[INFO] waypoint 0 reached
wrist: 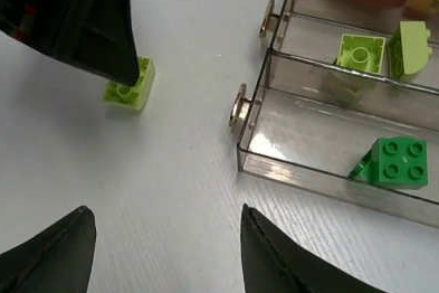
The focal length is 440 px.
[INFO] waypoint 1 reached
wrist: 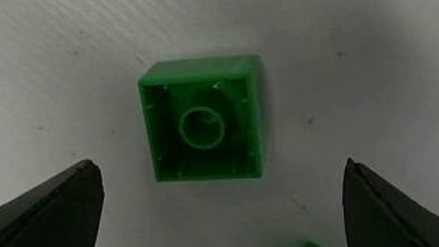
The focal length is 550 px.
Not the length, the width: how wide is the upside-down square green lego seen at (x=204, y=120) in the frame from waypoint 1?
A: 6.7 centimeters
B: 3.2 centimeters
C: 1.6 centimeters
B: 3.2 centimeters

